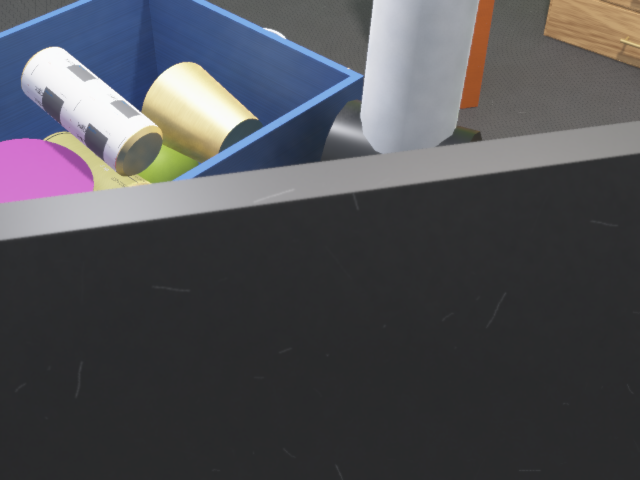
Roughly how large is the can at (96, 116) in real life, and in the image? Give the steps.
Physical size ≈ 13.9 cm
Edge pixels: (29, 61), (152, 162)
Size in pixels = √((152 - 29)² + (162 - 61)²) = 159 px
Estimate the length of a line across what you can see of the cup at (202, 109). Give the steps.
Physical size ≈ 7.5 cm
Edge pixels: (169, 147), (223, 88)
Size in pixels = √((223 - 169)² + (147 - 88)²) = 80 px
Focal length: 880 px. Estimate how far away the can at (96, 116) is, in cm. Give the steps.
Distance from the camera = focal length · physical size / size in pixels = 880 · 13.9 / 159 = 76.9 cm
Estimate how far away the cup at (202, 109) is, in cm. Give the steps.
Distance from the camera = focal length · physical size / size in pixels = 880 · 7.5 / 80 = 82.5 cm
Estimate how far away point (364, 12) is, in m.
2.838
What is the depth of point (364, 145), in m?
0.694
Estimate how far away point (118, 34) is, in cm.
93.5
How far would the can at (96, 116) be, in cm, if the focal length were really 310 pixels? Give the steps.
Distance from the camera = focal length · physical size / size in pixels = 310 · 13.9 / 159 = 27.1 cm
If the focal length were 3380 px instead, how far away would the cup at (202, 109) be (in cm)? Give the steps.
Distance from the camera = focal length · physical size / size in pixels = 3380 · 7.5 / 80 = 316.9 cm
